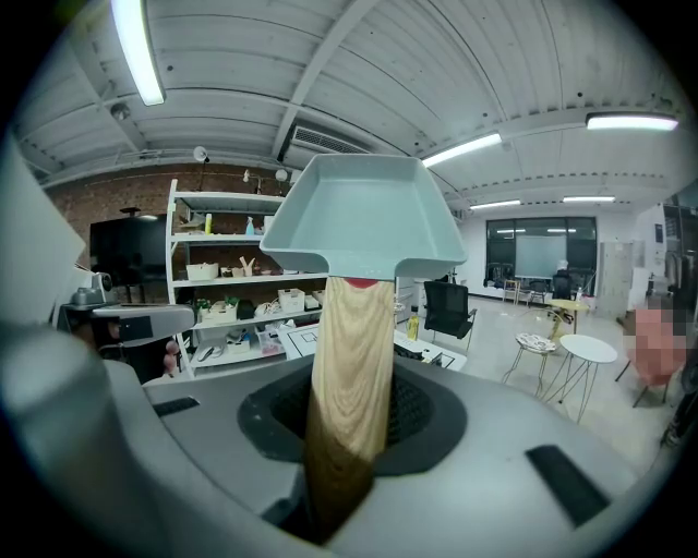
Find which of the surface at (467, 144) and the surface at (244, 219) lies farther from the camera.
Answer: The surface at (244, 219)
Does the surface at (360, 327) sit beyond the 0.1m mark from the camera? (yes/no)
Answer: No
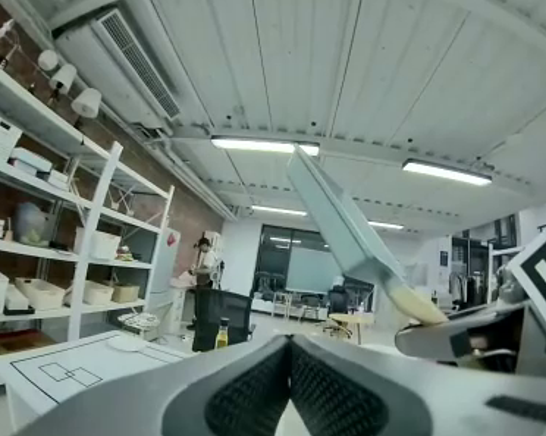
Find which of the surface at (433, 159) and the surface at (156, 360) lies farther from the camera.
Answer: The surface at (433, 159)
Does the surface at (267, 225) sit beyond the 3m mark from the camera? (yes/no)
Answer: Yes
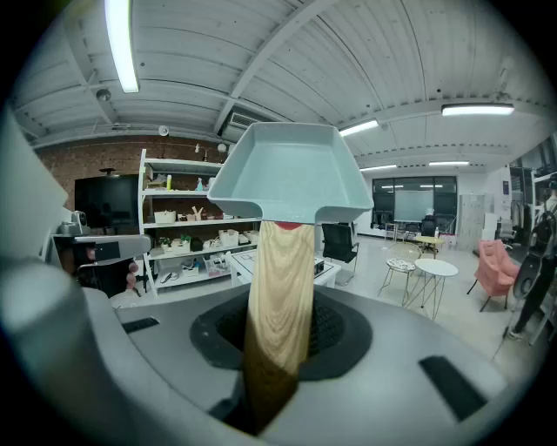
Find which of the surface at (186, 158) and the surface at (289, 272) lies farther from the camera.
Answer: The surface at (186, 158)
Does the surface at (236, 148) sit beyond the 0.09m mark from the camera? (yes/no)
Answer: Yes
